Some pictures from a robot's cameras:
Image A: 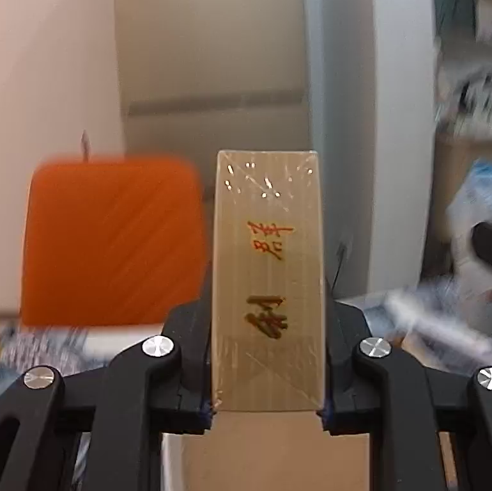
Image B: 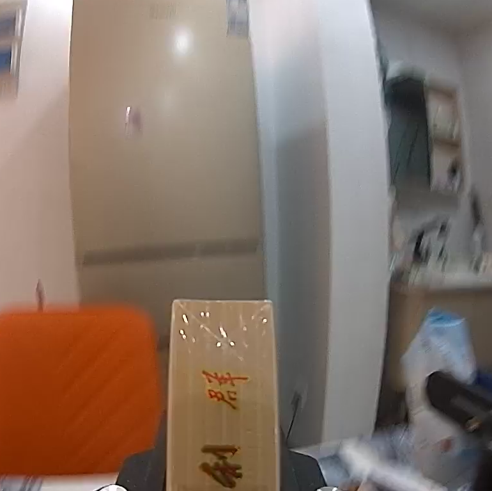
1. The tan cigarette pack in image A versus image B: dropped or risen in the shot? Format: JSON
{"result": "risen"}
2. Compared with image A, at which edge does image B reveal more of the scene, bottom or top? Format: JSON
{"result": "top"}
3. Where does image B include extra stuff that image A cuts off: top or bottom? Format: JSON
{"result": "top"}
